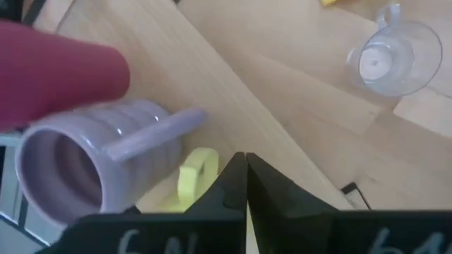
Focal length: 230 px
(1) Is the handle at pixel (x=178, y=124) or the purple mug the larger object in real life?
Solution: the purple mug
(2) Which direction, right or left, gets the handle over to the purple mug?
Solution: left
